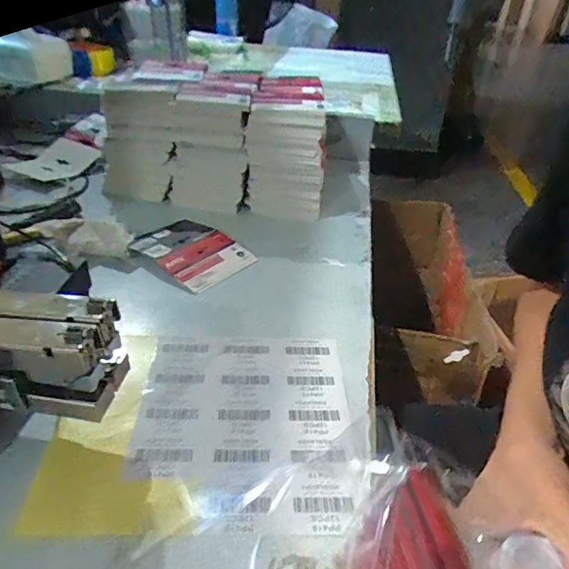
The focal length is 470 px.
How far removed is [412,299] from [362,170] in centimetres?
35.8

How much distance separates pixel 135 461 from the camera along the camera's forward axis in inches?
14.16

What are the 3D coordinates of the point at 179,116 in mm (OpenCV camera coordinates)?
(-149, -239, 670)

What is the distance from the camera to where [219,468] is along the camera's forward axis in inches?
14.11

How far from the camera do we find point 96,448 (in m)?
0.365

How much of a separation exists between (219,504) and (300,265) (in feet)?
1.068

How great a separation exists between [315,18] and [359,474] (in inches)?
89.85

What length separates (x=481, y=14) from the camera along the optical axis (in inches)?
76.11

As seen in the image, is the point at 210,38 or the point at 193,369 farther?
the point at 210,38

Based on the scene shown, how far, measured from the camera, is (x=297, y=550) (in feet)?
1.028

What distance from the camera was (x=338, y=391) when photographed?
42.8 cm

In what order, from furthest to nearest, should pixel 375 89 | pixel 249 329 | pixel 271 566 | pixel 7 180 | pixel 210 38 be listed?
pixel 210 38, pixel 375 89, pixel 7 180, pixel 249 329, pixel 271 566

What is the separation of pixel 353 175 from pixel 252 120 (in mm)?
279

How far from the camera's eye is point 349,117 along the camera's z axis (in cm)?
84.8

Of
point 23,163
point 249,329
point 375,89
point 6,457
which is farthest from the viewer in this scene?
point 375,89

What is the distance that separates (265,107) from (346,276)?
10.47 inches

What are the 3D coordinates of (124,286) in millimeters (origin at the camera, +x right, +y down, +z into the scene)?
(-185, 3, 542)

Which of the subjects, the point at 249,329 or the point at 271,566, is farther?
the point at 249,329

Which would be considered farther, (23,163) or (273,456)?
(23,163)

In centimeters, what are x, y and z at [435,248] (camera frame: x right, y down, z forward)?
(34.6, -8.2, 108.2)

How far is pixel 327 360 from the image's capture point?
0.463 meters

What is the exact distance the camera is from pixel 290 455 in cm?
37.2

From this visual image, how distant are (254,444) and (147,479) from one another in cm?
8.4
